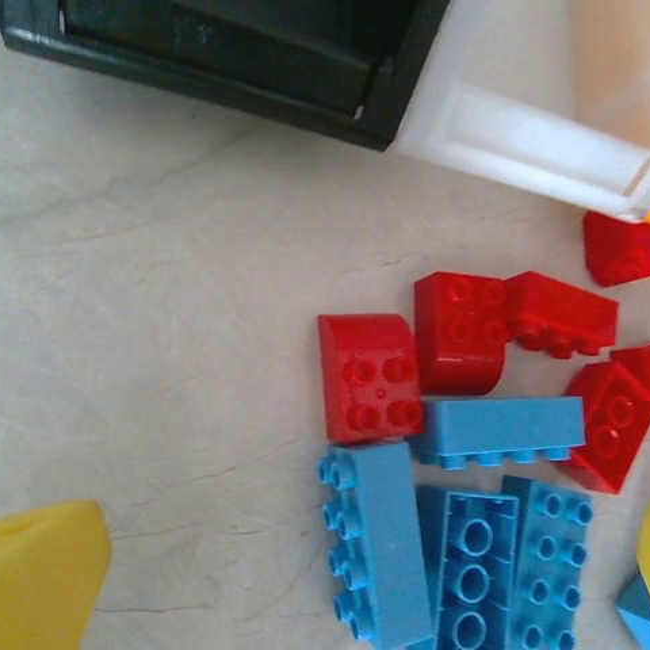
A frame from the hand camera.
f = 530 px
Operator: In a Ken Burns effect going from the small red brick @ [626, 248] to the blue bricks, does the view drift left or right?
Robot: Left.
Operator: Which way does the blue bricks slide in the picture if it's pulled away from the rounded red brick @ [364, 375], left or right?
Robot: Right.
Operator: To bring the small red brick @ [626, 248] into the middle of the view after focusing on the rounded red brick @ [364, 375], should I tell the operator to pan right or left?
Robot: Right.
